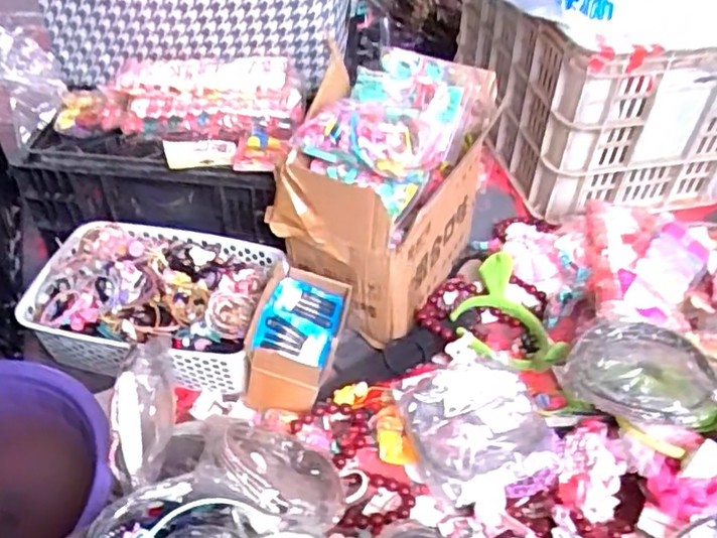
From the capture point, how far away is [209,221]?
2.929 ft

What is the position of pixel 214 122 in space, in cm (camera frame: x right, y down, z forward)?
(-19.2, -19.6, 86.2)

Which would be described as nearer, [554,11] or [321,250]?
[321,250]

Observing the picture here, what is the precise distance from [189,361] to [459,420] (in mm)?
319

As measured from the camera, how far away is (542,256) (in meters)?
0.91

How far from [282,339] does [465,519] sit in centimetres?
27.6

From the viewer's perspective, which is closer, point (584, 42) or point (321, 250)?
point (321, 250)

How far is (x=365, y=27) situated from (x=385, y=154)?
825 millimetres

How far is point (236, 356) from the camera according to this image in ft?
2.41

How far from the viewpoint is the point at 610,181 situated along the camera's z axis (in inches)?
39.51

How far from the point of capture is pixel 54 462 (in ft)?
2.27

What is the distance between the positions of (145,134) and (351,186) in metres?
0.34

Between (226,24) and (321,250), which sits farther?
(226,24)

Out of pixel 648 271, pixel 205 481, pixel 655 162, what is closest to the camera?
pixel 205 481

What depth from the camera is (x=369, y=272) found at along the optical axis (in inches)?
29.43

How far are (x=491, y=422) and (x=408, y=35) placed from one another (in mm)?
975

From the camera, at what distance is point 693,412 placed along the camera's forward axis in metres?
0.62

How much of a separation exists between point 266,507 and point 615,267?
1.790ft

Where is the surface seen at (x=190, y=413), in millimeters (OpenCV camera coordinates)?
(-207, 178, 794)

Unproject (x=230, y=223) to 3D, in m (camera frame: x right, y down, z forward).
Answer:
(-0.177, -0.063, 0.890)

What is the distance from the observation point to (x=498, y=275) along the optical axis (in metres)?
0.89

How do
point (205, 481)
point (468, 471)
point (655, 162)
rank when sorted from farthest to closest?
point (655, 162) > point (468, 471) > point (205, 481)

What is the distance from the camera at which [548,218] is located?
41.46 inches
